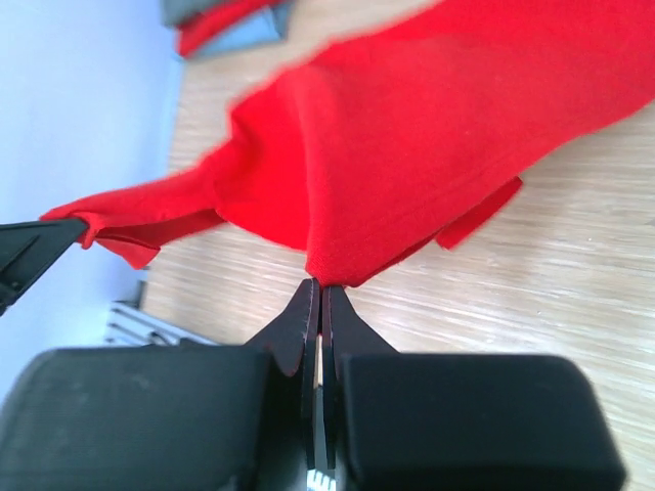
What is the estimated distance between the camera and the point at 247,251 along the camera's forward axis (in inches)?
23.73

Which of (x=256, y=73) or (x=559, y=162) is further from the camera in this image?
(x=256, y=73)

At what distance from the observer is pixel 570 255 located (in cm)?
37.9

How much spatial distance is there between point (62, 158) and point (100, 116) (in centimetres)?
9.9

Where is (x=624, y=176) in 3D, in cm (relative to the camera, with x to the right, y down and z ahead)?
(27.0, -6.3, 36.1)

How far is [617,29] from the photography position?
347mm

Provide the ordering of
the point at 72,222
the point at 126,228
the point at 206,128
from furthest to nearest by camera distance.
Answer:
1. the point at 206,128
2. the point at 126,228
3. the point at 72,222

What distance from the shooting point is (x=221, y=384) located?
0.108 feet

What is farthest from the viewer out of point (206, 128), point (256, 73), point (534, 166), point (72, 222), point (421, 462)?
point (206, 128)

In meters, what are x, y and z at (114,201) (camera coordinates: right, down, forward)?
(-0.194, -0.040, 0.359)

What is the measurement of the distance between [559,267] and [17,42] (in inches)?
30.67

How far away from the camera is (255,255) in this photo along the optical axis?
0.593 m

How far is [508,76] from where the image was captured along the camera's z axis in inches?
13.12

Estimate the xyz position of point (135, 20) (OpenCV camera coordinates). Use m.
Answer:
(-0.350, -0.406, 0.718)

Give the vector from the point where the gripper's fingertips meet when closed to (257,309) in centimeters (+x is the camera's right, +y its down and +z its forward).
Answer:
(-10.1, 7.5, 43.3)

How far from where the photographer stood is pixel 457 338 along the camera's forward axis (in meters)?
0.428

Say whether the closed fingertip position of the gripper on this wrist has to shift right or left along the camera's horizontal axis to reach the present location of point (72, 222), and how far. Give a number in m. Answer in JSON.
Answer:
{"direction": "left", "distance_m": 0.222}

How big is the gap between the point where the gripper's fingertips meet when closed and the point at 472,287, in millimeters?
317

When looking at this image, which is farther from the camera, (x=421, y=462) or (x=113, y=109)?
(x=113, y=109)

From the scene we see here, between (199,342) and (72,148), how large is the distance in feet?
1.273

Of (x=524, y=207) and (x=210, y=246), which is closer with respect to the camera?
(x=524, y=207)

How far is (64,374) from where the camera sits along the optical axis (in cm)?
3.3

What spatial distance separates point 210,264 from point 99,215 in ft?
0.960

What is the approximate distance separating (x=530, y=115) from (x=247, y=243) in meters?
0.417

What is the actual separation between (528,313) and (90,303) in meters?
0.728

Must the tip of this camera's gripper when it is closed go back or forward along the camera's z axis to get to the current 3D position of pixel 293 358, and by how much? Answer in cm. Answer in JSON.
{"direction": "back", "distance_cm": 6.9}

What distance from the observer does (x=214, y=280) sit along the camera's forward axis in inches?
24.99
